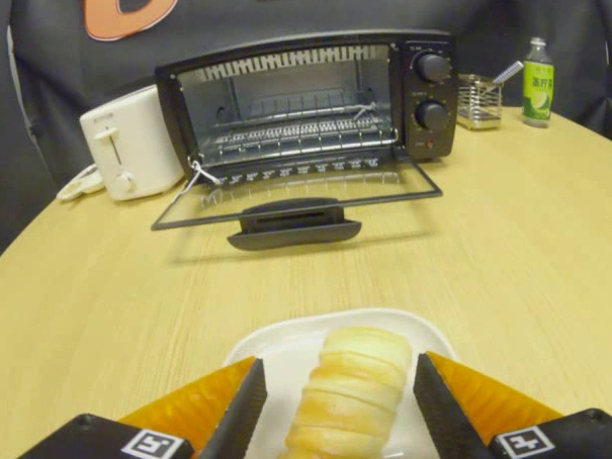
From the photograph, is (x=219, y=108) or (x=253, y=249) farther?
(x=219, y=108)

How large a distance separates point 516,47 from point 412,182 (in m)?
0.676

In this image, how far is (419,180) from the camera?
33.7cm

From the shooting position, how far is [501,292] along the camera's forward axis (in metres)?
0.192

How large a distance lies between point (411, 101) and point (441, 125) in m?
0.044

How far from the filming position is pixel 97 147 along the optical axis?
0.364 m

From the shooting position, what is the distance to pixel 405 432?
0.128 m

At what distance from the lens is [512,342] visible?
0.518 ft

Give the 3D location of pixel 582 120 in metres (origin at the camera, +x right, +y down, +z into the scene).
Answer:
(0.798, -0.388, 0.671)

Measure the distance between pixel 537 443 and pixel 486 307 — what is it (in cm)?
14.6

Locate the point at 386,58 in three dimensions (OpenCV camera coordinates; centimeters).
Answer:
(7.8, -20.5, 29.2)

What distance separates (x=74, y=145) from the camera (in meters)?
0.713

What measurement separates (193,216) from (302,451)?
0.301 meters

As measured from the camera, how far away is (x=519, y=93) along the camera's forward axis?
26.13 inches

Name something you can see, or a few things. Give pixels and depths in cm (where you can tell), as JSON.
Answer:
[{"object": "green bottle", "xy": [538, 83], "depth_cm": 40.9}, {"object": "black toaster oven", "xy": [310, 102], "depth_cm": 52.2}, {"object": "wooden table", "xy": [543, 251], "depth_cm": 21.4}, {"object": "white pop-up toaster", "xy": [129, 144], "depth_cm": 36.5}, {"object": "white plate", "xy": [290, 361], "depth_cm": 18.0}, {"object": "small wire holder", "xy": [479, 100]}]

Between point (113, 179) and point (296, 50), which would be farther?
point (113, 179)

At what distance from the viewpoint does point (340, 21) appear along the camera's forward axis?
0.582 metres

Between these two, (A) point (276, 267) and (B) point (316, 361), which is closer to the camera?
(B) point (316, 361)
